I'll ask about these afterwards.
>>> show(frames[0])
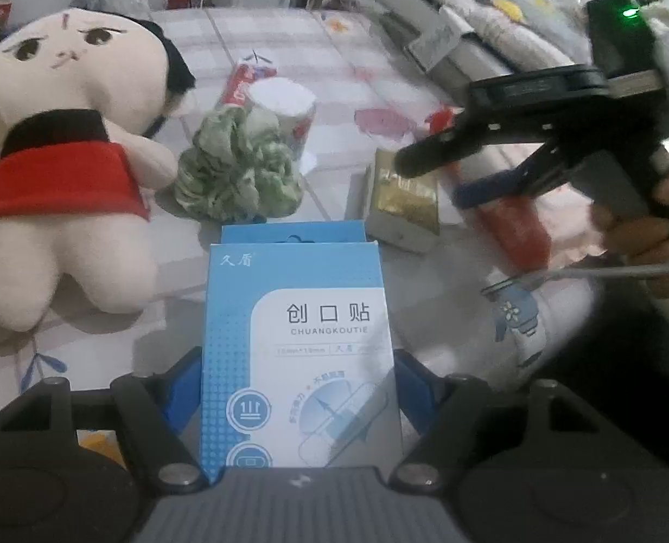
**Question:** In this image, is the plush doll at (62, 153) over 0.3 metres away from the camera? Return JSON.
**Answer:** {"result": false}

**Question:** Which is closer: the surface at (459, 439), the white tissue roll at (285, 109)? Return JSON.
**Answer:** {"result": "surface at (459, 439)"}

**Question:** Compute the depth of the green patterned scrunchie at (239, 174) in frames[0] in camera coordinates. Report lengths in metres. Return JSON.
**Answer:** {"result_m": 0.23}

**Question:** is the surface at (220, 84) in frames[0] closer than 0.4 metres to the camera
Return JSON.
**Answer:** {"result": true}

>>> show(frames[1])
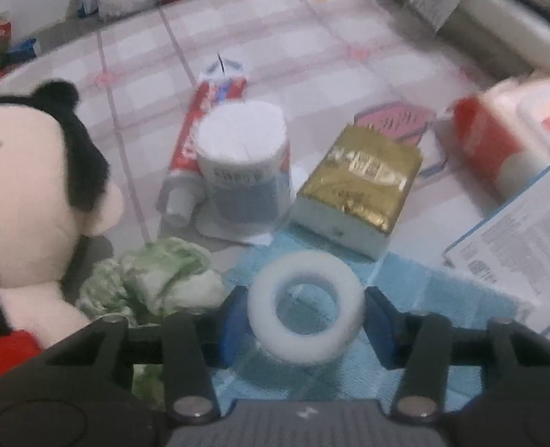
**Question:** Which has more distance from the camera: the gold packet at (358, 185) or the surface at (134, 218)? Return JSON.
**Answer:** {"result": "surface at (134, 218)"}

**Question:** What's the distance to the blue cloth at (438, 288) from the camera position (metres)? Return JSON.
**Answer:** {"result_m": 0.19}

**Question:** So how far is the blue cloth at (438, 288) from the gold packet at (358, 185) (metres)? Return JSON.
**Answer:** {"result_m": 0.07}

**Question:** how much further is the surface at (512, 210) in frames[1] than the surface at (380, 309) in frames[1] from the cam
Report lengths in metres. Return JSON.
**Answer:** {"result_m": 0.07}

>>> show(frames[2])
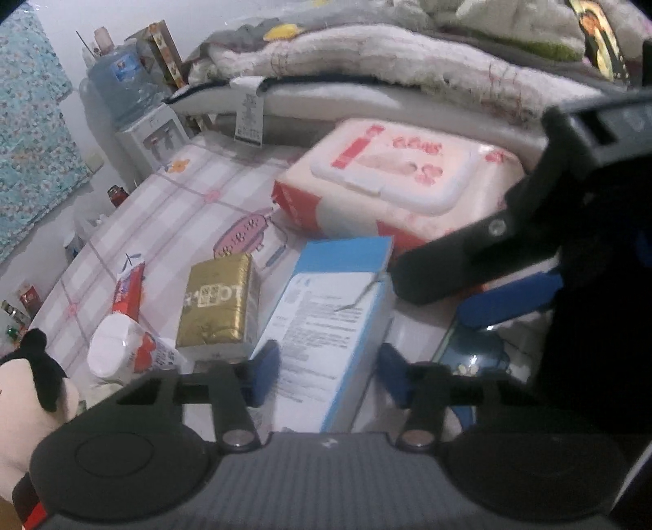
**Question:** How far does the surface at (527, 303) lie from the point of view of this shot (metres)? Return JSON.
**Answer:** {"result_m": 0.11}

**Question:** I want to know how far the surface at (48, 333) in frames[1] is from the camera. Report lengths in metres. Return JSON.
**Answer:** {"result_m": 0.13}

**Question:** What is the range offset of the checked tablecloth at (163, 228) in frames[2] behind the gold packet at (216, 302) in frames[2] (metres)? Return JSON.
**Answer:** {"result_m": 0.12}

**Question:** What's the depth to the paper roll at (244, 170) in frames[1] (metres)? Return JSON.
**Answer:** {"result_m": 0.18}

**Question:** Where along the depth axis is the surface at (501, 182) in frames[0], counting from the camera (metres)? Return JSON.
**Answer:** {"result_m": 0.25}

